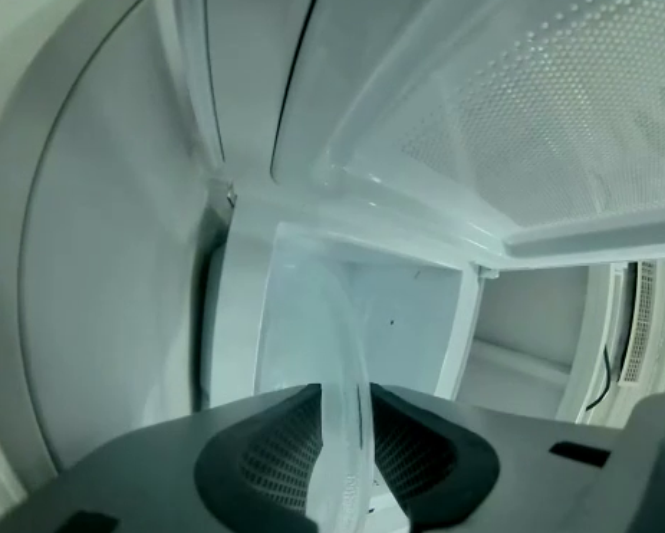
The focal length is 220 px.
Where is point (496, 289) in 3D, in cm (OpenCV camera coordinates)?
(26.4, 3.5, 29.9)

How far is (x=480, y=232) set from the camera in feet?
0.43

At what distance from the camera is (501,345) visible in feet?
0.88

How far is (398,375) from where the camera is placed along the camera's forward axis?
0.22 m

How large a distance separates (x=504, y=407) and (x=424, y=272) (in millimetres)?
255

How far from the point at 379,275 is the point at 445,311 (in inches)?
4.55

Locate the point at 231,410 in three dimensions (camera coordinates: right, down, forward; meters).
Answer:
(-0.040, 0.056, 0.071)

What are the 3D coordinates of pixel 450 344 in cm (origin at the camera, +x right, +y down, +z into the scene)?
(11.6, 7.6, 19.0)

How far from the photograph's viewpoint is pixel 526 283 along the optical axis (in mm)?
252

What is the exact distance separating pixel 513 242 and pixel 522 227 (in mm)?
23

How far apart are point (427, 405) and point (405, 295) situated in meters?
0.18

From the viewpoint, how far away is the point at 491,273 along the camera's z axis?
0.17 metres

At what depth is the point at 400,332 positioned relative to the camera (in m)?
0.24

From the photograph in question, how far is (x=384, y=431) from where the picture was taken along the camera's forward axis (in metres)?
0.08

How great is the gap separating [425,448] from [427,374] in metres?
0.16

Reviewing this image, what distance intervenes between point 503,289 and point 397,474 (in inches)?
13.01

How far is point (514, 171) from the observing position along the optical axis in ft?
0.24

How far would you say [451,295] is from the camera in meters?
0.19
